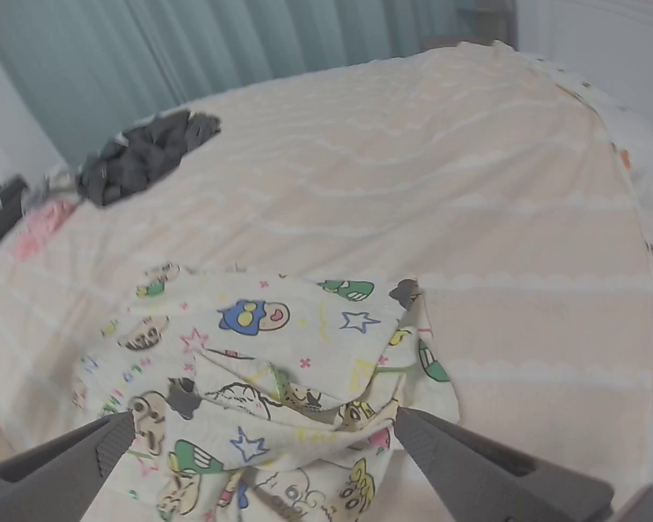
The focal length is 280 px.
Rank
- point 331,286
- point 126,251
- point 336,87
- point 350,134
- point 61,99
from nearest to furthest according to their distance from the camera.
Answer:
point 331,286
point 126,251
point 350,134
point 336,87
point 61,99

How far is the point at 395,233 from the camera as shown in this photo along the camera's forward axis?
293 millimetres

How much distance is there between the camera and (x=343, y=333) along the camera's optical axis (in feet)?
0.65

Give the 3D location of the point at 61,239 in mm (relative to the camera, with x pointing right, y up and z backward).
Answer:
(-651, 65, -491)

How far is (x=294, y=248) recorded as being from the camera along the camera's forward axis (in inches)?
12.68

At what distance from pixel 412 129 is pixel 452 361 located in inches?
14.07

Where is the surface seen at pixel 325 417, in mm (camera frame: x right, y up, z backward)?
(3, -99, -163)

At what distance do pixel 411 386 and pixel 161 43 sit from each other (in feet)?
6.22

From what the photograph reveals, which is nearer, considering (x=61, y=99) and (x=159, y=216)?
(x=159, y=216)

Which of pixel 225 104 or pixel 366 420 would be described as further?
pixel 225 104

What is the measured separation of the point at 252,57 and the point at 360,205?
4.529 feet

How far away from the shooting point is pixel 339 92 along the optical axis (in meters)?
0.76

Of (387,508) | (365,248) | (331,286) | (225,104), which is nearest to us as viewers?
(387,508)

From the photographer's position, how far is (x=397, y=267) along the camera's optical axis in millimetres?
269

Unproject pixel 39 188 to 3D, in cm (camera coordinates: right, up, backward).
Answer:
(-81.0, 23.3, -51.9)

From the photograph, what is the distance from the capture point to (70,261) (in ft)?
1.33

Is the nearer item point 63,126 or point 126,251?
point 126,251

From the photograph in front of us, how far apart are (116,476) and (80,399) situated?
0.09 meters

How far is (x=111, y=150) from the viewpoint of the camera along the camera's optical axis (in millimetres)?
540

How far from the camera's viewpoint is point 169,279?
25.7cm

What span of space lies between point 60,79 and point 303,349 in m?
2.58

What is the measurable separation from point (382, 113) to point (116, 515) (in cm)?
71.5

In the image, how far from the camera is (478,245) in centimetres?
26.1
